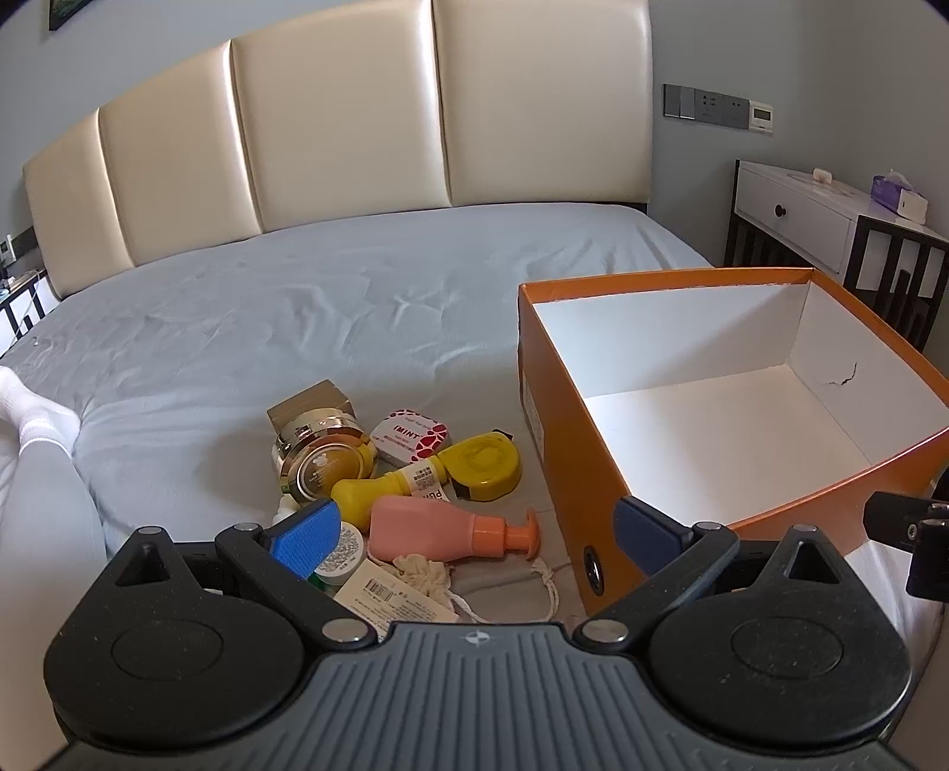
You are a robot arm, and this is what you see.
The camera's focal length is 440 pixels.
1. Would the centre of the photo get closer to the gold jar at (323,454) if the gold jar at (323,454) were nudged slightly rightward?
Yes.
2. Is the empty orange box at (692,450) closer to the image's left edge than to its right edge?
No.
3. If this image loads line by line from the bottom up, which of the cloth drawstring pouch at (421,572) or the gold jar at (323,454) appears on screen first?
The cloth drawstring pouch.
